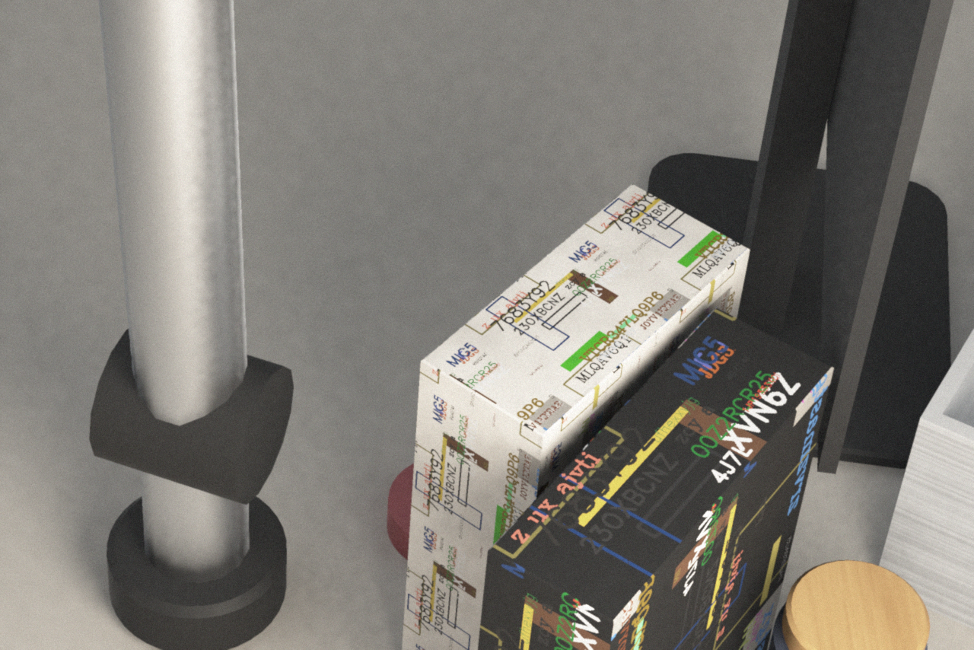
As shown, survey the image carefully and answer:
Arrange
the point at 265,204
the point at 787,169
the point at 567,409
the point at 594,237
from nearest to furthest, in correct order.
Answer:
the point at 567,409, the point at 594,237, the point at 787,169, the point at 265,204

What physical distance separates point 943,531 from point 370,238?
37.3 cm

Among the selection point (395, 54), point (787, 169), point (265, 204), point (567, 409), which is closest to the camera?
point (567, 409)

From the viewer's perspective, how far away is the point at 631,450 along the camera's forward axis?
3.158 ft

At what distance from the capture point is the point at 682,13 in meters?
1.507

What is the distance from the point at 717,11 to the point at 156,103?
0.671 meters

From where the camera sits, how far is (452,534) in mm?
1041

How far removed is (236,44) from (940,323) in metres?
0.453

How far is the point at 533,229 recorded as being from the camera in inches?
53.43

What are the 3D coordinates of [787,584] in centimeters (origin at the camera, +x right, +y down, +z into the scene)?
(14.7, 12.7, 118.7)

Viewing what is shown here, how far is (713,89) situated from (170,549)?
0.510 meters

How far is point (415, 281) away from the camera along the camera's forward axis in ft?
4.336

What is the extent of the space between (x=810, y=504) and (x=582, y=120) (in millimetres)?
310

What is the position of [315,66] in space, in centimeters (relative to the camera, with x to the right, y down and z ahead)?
(-10.2, -15.4, 144.6)

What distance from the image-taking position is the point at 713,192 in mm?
1374

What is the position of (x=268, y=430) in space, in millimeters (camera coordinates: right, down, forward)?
(-96, 46, 1070)

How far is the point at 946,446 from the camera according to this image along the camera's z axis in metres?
1.109

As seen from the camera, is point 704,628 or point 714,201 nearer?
point 704,628

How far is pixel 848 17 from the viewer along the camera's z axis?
1.152 meters

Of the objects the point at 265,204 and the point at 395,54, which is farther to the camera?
the point at 395,54

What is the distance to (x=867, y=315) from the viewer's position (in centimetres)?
97.6

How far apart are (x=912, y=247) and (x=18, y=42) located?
53.8 centimetres
